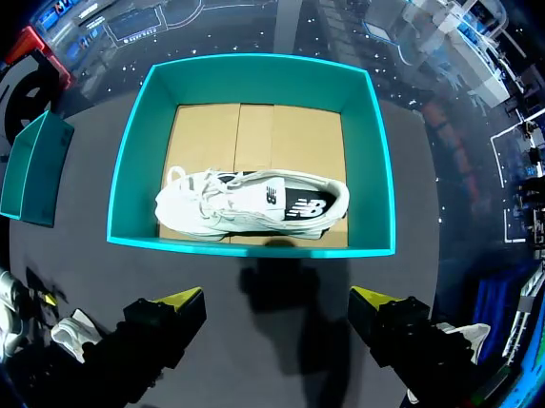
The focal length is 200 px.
Operator: Distance of the black insole at (303, 204) from the lens, in centimetres? Roughly is fine.
Robot: 31cm
Operator: Would you mind estimating how wide the white sneaker at (210, 204) is, in centimetres? Roughly is fine.
Robot: 8cm
Operator: Taking depth into account, what's the distance between the teal shoebox at (235, 78) and the black insole at (303, 204), in centimetres? Roughly is fine.
Robot: 25cm
Operator: Where along the depth axis is the white sneaker at (210, 204), counting from the camera, in centimetres? Roughly is fine.
Robot: 26cm
